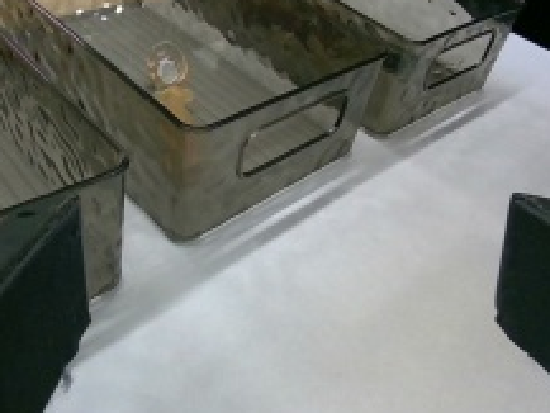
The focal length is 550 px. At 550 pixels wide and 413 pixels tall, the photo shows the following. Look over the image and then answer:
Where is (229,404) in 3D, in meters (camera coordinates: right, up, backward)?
(-0.019, -0.082, -0.232)

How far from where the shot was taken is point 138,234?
0.949 feet

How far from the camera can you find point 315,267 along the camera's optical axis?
296 mm

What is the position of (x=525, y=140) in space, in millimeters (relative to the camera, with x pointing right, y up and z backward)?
(191, 51, -427)

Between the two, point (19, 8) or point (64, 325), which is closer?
point (64, 325)

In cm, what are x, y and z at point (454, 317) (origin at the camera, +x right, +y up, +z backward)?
(9.2, -5.7, -28.8)

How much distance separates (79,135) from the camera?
0.783 ft

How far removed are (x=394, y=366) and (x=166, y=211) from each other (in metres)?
0.134

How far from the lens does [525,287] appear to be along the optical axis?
88mm

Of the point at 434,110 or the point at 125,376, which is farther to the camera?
the point at 434,110

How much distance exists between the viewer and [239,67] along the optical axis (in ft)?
1.392

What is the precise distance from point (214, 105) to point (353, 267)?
0.517ft

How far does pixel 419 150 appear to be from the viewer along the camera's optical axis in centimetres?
39.3

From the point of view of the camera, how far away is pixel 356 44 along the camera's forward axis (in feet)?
1.111

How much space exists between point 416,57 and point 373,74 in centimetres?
4.5

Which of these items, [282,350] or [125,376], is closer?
[125,376]

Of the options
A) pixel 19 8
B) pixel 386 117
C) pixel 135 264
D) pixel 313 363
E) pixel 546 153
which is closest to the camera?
pixel 313 363

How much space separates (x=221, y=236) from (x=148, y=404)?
100mm

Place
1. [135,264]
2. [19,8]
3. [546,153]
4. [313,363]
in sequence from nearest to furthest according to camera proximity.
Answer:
1. [313,363]
2. [135,264]
3. [19,8]
4. [546,153]

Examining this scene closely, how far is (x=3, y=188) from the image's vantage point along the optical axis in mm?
291

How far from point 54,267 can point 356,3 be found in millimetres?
512

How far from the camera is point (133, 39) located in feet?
1.421

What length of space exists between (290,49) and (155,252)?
7.11 inches
